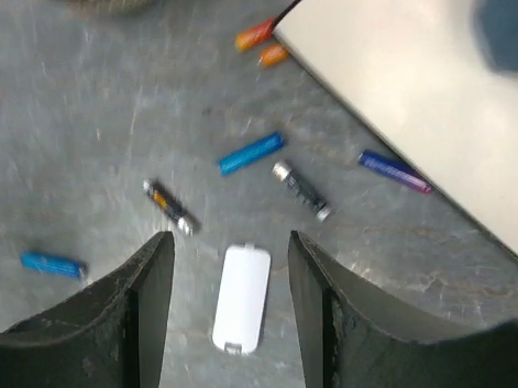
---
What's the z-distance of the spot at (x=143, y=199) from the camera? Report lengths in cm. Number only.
27.2
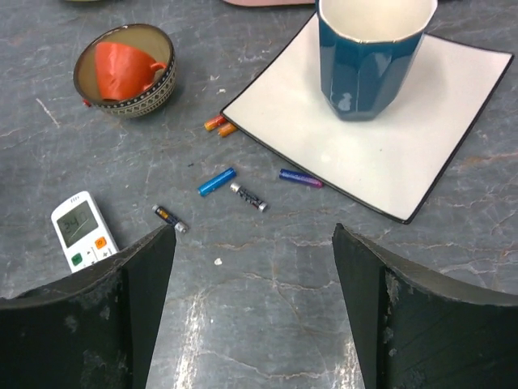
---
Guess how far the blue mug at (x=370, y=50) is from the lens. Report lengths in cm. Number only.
22.3
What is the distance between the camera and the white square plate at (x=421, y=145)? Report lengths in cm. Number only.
29.9
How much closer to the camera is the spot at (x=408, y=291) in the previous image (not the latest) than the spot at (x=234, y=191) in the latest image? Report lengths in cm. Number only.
7.0
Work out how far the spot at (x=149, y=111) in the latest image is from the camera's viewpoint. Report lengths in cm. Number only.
34.7
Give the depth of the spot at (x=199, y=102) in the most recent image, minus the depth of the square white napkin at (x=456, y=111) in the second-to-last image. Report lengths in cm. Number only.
12.8
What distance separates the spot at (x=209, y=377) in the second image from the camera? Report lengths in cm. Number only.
26.0
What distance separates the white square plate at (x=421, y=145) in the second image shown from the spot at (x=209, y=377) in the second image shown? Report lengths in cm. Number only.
28.1
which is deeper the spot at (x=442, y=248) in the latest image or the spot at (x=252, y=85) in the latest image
spot at (x=252, y=85) in the latest image
